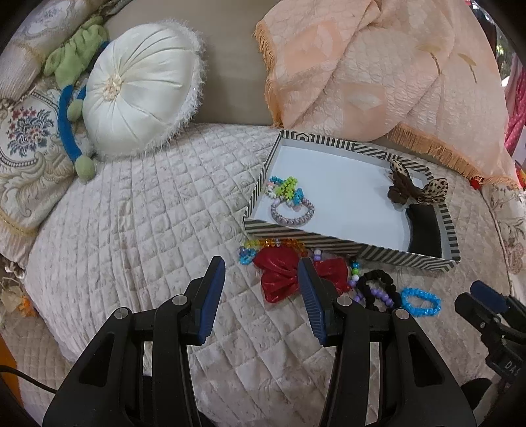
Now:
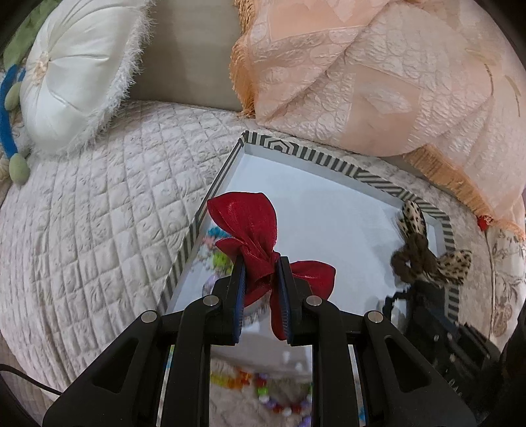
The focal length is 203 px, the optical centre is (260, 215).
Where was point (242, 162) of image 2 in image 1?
[281, 149]
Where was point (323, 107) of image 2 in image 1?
[326, 113]
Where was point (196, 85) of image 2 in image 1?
[237, 109]
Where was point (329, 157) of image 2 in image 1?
[334, 139]
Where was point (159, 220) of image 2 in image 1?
[234, 181]
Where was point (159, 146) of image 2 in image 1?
[222, 146]
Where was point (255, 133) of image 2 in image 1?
[287, 131]
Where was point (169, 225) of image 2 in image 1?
[242, 182]
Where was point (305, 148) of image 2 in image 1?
[318, 136]
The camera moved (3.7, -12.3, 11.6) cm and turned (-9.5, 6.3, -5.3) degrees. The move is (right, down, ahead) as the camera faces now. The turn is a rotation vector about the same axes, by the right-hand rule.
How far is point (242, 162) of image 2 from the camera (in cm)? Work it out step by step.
Same point in image 1: (281, 149)
Lens distortion: small
With the camera's turn undone = (281, 149) rotated by (9.5, -6.3, 5.3) degrees = (267, 111)
Shift in y = 111 − 162 = -51 px
Pixels from centre = 111 − 215 = -104 px
Depth = (focal length × move down − pixels from centre × move ahead) / shift = (203 × (-12.3) − (-104) × 11.6) / (-51) = (-2496.9 − (-1206.4)) / (-51) = -1290.5 / (-51) = 25.3 cm
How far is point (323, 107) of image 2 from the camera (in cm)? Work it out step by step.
Same point in image 1: (326, 113)
Lens distortion: too large to triangulate
Depth ≈ 25.4 cm
